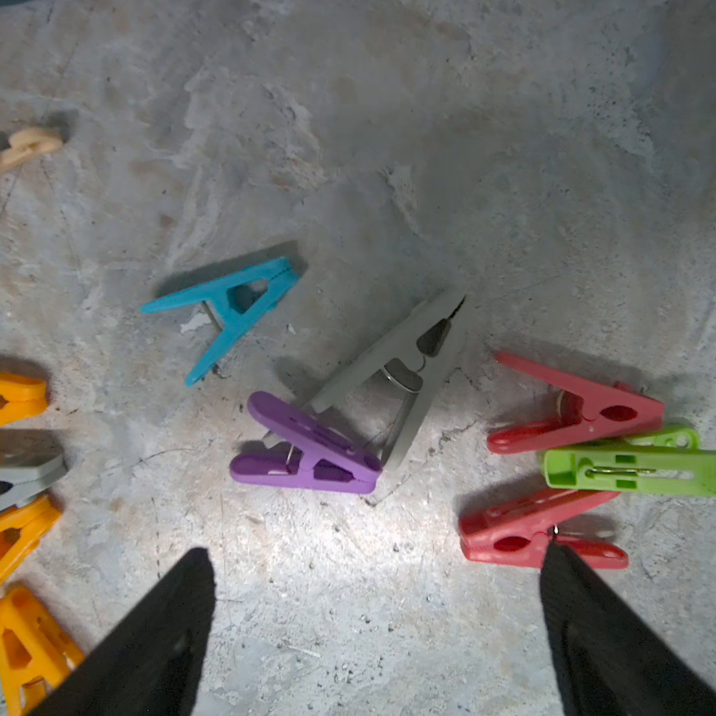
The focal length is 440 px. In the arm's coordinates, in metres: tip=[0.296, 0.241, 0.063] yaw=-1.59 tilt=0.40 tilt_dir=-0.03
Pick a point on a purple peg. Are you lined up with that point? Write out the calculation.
Purple peg: at (317, 461)
Spot straight below the gripper: (365, 481)
Offset right in the picture ~ -0.015 m
Offset up in the picture ~ 0.007 m
Picture right, in the arm's axes = (cos(yaw), sin(yaw)) = (cos(-1.59), sin(-1.59)) = (-0.019, -1.000)
Picture up, in the arm's axes = (-sin(yaw), cos(yaw)) = (1.000, -0.019)
Move = offset right * picture right + offset up * picture up = -0.015 * (-0.019, -1.000) + 0.007 * (1.000, -0.019) = (0.007, 0.015) m
Target = tip + move = (0.296, 0.241) + (0.007, 0.015) = (0.303, 0.256) m
Distance to move = sqrt(0.007**2 + 0.015**2) = 0.017 m
Lined up (within 0.02 m)? 0.017 < 0.02, so yes
